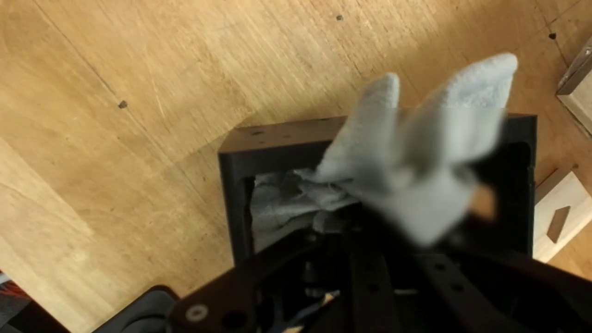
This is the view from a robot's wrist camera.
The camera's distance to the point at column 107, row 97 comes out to 24.0 cm.
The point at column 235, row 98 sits 25.2 cm from the camera.
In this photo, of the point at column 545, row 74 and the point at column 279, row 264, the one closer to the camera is the point at column 279, row 264.
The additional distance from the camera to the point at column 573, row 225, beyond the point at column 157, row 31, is 6.5 cm.
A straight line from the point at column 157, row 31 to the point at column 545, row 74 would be 30.9 cm long.
